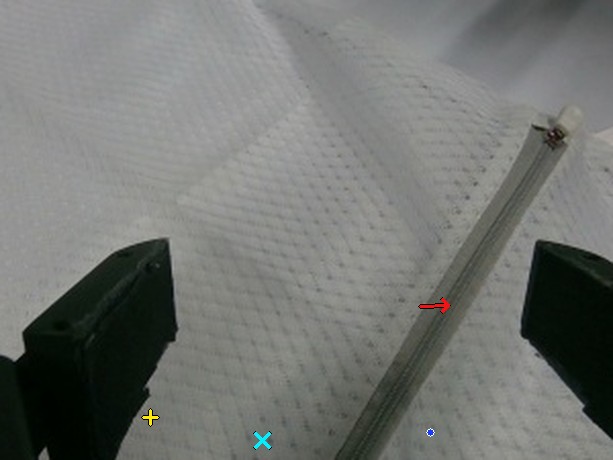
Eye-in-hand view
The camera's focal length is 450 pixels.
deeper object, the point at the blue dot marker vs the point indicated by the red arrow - The point indicated by the red arrow
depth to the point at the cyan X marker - 14.5 centimeters
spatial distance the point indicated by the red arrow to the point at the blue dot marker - 4.7 centimeters
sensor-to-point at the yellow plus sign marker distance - 14.7 centimeters
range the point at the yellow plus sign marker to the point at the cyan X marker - 3.8 centimeters
